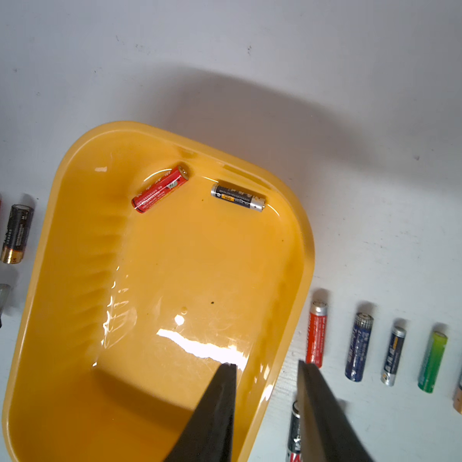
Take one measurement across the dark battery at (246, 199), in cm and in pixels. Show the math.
True size ≈ 4.3 cm
Edge pixels: (212, 188), (265, 206)
Size in pixels = √((265 − 212)² + (206 − 188)²) = 56 px
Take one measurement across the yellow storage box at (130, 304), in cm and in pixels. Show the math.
True size ≈ 16.4 cm
Edge pixels: (30, 281), (291, 341)
Size in pixels = √((291 − 30)² + (341 − 281)²) = 268 px
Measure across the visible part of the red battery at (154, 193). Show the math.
True size ≈ 4.9 cm
Edge pixels: (134, 208), (185, 171)
Size in pixels = √((185 − 134)² + (208 − 171)²) = 63 px
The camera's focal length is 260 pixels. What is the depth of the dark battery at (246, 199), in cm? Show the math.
Distance = focal length × true size / size in pixels = 260 × 4.3 / 56 = 20.0 cm
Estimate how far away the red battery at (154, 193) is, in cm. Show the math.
Distance = focal length × true size / size in pixels = 260 × 4.9 / 63 = 20.2 cm
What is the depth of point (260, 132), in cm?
20.2
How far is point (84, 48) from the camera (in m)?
0.214
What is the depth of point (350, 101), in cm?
19.4
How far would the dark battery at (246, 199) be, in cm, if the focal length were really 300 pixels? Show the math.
Distance = focal length × true size / size in pixels = 300 × 4.3 / 56 = 23.0 cm
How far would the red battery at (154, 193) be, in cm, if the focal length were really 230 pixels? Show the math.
Distance = focal length × true size / size in pixels = 230 × 4.9 / 63 = 17.9 cm
